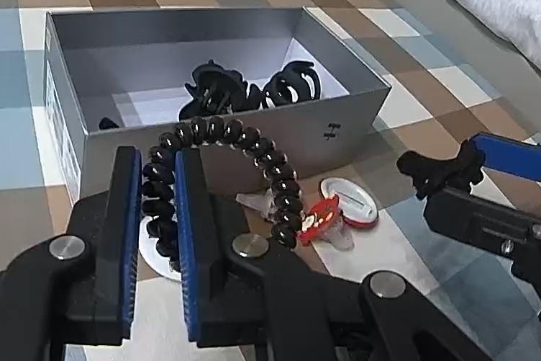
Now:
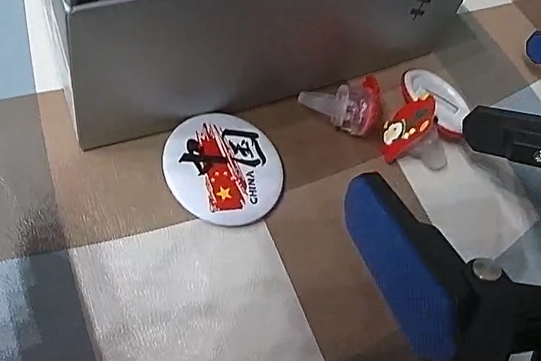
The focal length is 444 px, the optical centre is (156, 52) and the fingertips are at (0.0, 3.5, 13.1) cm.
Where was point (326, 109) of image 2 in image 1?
[257, 205]
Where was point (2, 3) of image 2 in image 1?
[16, 115]
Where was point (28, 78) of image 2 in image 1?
[38, 174]
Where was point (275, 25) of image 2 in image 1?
[223, 149]
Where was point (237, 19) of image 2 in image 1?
[199, 143]
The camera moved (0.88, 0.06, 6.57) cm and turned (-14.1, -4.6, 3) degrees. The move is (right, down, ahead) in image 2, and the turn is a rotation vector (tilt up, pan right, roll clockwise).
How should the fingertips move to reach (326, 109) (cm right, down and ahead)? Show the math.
Match in image 1: (257, 205)
Lens distortion: significant, but it mostly cancels in the depth
Without the rotation = (257, 205) rotated by (14.1, 4.6, -3) degrees = (294, 86)
Shift in x = 294 − 326 = -32 px
Pixels from centre = 294 − 156 = 138 px
Depth = (focal length × move right − pixels from centre × move ahead) / shift = (444 × 0.88 − 138 × 6.57) / (-32) = (390.72 − 906.66) / (-32) = -515.94 / (-32) = 16.1 cm
Right of the camera ≈ 6.6 cm
Down from the camera ≈ 2.2 cm
Offset = (right, down, depth) − fingertips = (6.6, 2.2, 16.1) − (0.0, 3.5, 13.1) = (6.6, -1.3, 3.0) cm
Between the fingers? no
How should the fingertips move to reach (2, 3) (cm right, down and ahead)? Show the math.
Match in image 1: (16, 115)
Lens distortion: small
Without the rotation = (16, 115) rotated by (14.1, 4.6, -3) degrees = (56, 11)
Shift in x = 56 − 2 = 54 px
Pixels from centre = 56 − 156 = -100 px
Depth = (focal length × move right − pixels from centre × move ahead) / shift = (444 × 0.88 − (-100) × 6.57) / 54 = (390.72 − (-657)) / 54 = 1047.72 / 54 = 19.4 cm
Right of the camera ≈ -7.0 cm
Down from the camera ≈ -2.3 cm
Offset = (right, down, depth) − fingertips = (-7.0, -2.3, 19.4) − (0.0, 3.5, 13.1) = (-7.0, -5.8, 6.3) cm
Between the fingers? no
